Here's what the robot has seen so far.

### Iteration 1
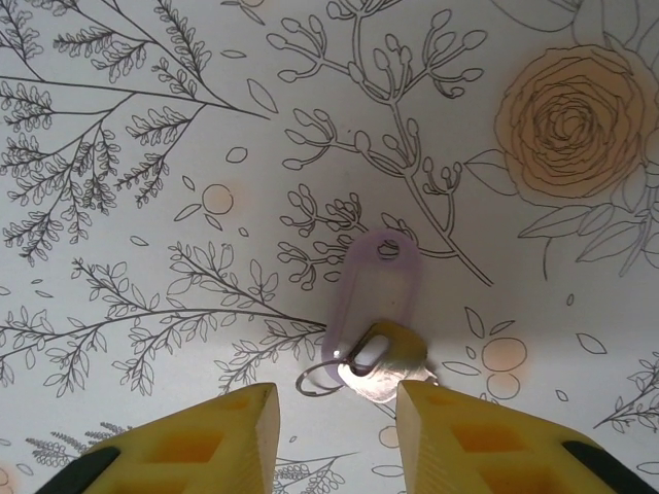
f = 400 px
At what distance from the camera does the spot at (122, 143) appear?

11.3 centimeters

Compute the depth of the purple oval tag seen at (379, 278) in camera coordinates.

11.5 centimeters


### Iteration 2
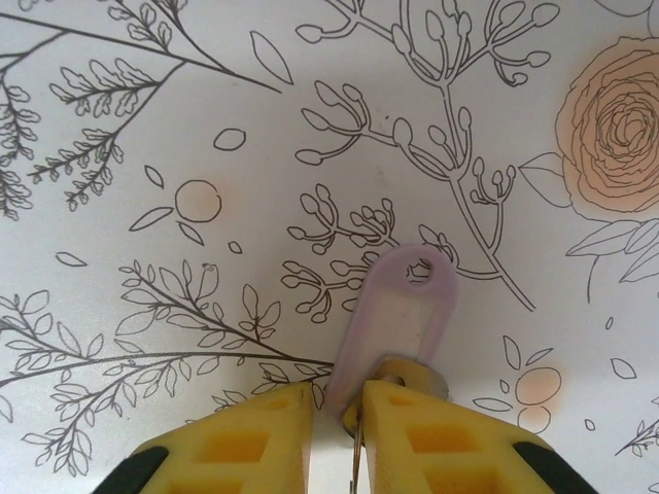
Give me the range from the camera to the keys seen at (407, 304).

9.1 centimeters

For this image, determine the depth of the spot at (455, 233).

8.9 centimeters

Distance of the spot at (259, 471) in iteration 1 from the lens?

7.4 centimeters


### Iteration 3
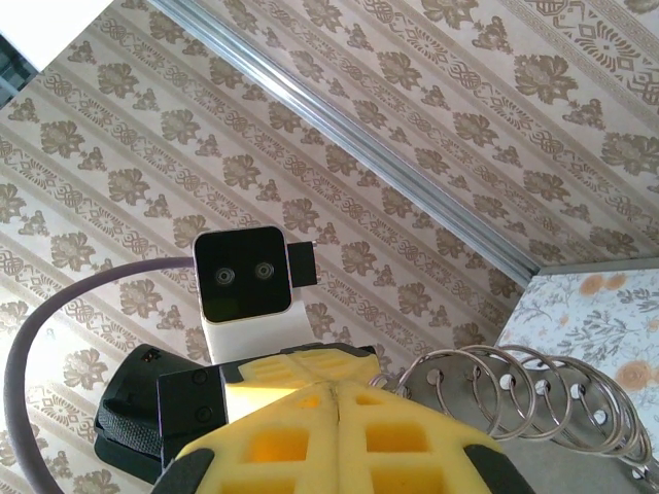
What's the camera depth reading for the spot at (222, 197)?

73.1 centimeters

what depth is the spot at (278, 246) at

19.1 centimeters

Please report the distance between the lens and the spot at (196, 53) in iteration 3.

74.7 centimeters

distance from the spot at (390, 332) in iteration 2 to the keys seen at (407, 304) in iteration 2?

0.8 centimeters

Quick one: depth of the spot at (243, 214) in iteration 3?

73.5 centimeters

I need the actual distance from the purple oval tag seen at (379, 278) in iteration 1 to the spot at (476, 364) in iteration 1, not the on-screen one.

3.8 centimeters

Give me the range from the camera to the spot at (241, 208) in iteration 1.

11.4 centimeters

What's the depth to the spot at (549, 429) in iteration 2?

10.6 centimeters

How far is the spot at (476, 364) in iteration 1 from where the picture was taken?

11.7 centimeters

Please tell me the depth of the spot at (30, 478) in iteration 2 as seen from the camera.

8.9 centimeters

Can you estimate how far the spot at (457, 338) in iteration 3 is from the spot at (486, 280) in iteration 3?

13.1 centimeters

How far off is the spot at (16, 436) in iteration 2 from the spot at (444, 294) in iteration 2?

9.9 centimeters

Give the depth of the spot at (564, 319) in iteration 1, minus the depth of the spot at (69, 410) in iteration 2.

2.6 centimeters

